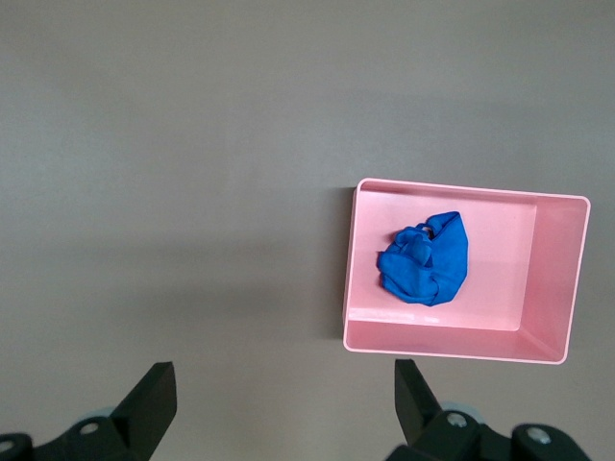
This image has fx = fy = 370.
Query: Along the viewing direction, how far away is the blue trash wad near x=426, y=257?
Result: 558 millimeters
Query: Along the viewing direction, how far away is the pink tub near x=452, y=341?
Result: 582 millimeters
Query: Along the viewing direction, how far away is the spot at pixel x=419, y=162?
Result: 592 millimeters
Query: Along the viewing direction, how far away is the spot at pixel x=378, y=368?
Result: 632 millimeters
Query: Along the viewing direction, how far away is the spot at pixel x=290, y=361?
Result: 629 millimeters
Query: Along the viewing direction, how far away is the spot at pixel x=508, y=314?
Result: 625 millimeters
